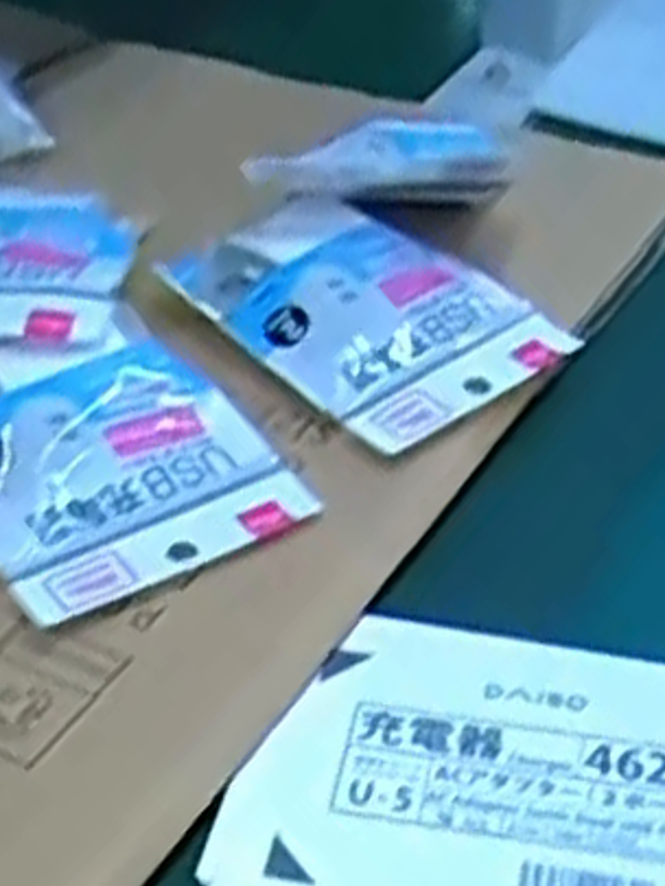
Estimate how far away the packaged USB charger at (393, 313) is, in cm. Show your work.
Endpoints: (159, 270), (580, 344)
True size: about 15.3 cm
Size in the image = sqrt((580 - 159)^2 + (344 - 270)^2) = 427 px
Focal length: about 1490 px
Depth = focal length * true size / size in the image = 1490 * 15.3 / 427 = 53.4 cm
